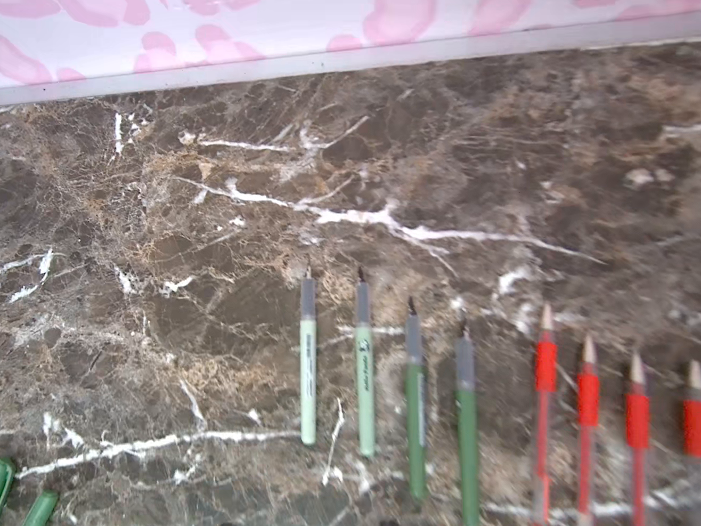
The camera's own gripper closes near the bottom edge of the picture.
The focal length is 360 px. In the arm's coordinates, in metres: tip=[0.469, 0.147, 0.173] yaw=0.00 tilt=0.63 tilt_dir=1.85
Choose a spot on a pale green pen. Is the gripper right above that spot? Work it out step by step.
Pale green pen: at (306, 283)
Spot straight below the gripper: (347, 414)
Error right in the picture ≈ -0.029 m
Error up in the picture ≈ 0.089 m
Picture right, in the arm's axes = (cos(yaw), sin(yaw)) = (cos(0.00), sin(0.00)) = (1.000, 0.000)
Picture up, in the arm's axes = (-sin(yaw), cos(yaw)) = (0.000, 1.000)
Move = error right × picture right + error up × picture up = -0.029 × (1.000, 0.000) + 0.089 × (0.000, 1.000) = (-0.029, 0.089) m
New position = tip + move = (0.469, 0.147) + (-0.029, 0.089) = (0.440, 0.236) m
Length of the move = √((-0.029)² + 0.089²) = 0.094 m
Lined up (within 0.02 m)? 0.094 ≥ 0.02, so no
